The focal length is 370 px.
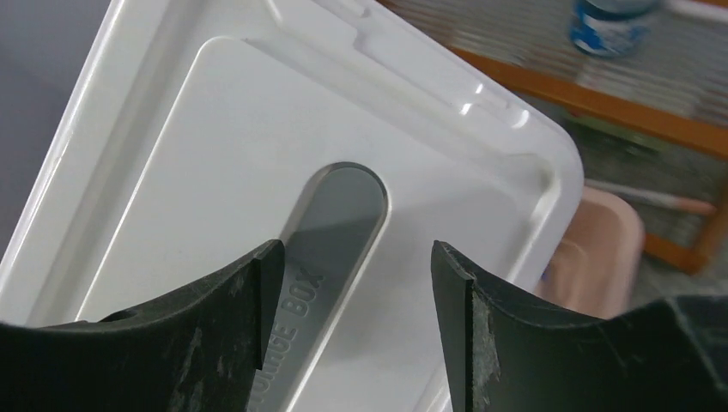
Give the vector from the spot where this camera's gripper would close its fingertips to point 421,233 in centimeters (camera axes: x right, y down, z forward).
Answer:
(2.7, -0.6, 0.8)

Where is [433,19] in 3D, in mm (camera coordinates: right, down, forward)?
(78, -233, 466)

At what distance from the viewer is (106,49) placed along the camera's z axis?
125 millimetres

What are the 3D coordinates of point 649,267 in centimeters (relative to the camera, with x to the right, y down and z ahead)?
(29.4, 6.7, 38.9)

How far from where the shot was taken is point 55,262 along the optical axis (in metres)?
0.140

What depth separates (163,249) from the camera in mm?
147

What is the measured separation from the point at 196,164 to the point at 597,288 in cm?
33.0

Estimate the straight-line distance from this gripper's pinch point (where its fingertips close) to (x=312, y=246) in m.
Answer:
0.019

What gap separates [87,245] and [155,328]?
0.104 meters

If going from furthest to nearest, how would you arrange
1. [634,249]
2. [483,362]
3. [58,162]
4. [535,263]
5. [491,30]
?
[491,30]
[634,249]
[535,263]
[58,162]
[483,362]

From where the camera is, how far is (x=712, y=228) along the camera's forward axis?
0.351m

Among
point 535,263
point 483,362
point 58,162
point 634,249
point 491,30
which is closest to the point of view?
point 483,362

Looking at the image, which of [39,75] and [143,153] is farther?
[39,75]

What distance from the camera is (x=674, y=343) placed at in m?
0.036

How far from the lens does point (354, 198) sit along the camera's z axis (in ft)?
0.504

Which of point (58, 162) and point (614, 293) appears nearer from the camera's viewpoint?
point (58, 162)

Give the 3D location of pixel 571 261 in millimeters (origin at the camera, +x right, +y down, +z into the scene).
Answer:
(207, 59, 383)

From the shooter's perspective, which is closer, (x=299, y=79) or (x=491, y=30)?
(x=299, y=79)

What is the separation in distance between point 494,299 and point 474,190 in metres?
0.078

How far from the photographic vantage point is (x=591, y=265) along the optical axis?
0.350 metres

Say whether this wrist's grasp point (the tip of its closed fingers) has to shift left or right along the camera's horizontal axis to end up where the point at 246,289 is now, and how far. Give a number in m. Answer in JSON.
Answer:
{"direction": "left", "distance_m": 0.032}

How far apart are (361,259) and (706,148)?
28.2cm

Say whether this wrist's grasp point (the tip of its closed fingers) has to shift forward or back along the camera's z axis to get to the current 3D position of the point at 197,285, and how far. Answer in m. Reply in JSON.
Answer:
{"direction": "back", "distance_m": 0.048}

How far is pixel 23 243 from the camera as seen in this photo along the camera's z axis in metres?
0.135

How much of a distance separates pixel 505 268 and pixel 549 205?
0.106ft

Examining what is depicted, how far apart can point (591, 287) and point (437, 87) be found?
30.0 centimetres

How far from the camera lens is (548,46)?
1.378ft
